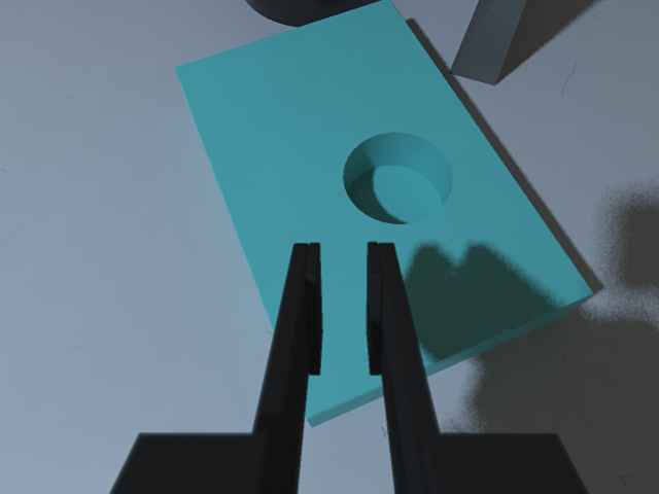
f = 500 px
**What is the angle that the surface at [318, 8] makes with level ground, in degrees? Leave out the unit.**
79

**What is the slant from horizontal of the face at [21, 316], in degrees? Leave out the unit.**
0

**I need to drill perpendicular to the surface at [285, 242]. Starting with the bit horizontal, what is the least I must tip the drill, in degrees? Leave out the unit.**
90

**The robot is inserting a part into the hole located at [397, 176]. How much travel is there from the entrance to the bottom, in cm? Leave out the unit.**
2

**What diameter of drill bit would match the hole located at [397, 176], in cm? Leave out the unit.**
4

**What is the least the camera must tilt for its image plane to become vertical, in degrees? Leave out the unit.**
65

